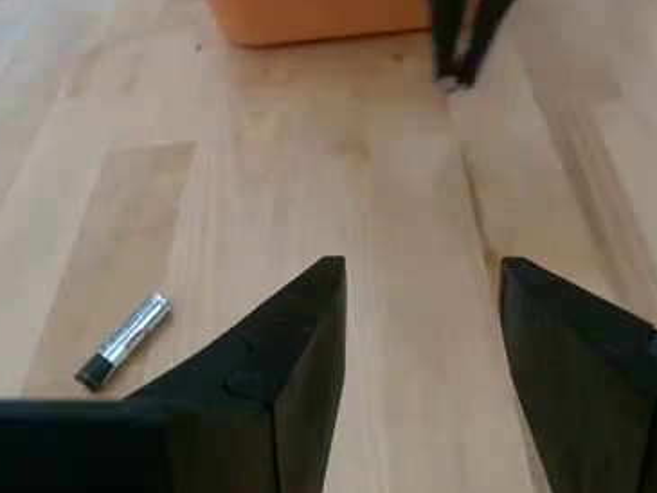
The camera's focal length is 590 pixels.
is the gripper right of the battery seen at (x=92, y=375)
yes

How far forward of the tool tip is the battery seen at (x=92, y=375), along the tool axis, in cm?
8.3 cm

